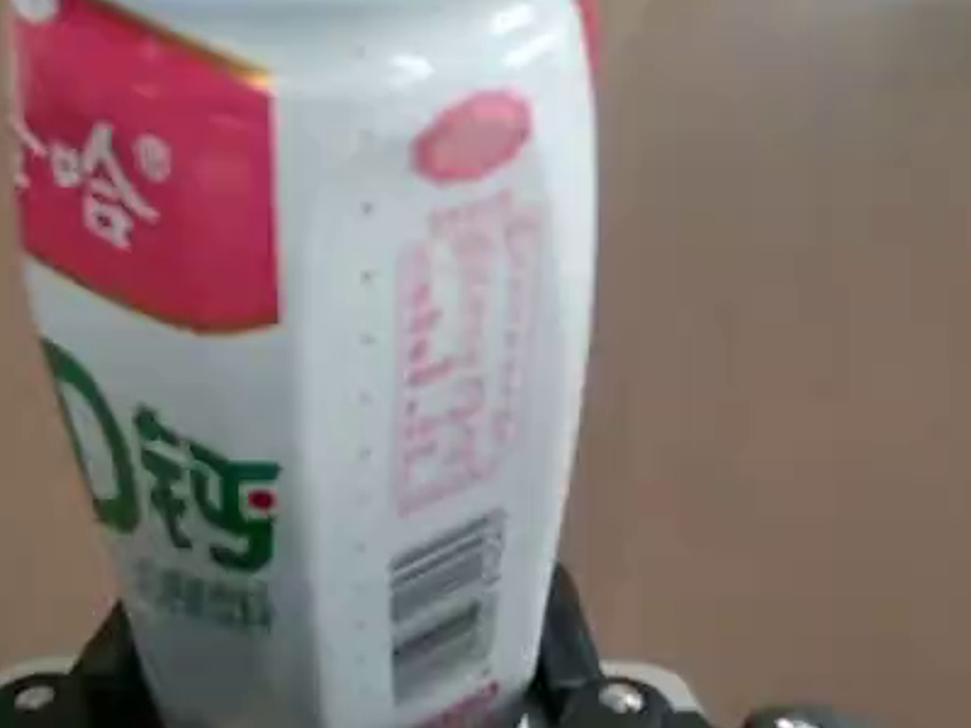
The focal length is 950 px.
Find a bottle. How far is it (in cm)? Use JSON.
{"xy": [302, 103], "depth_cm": 6.6}
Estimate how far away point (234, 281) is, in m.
0.072
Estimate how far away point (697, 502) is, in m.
0.232
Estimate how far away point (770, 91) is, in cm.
40.3
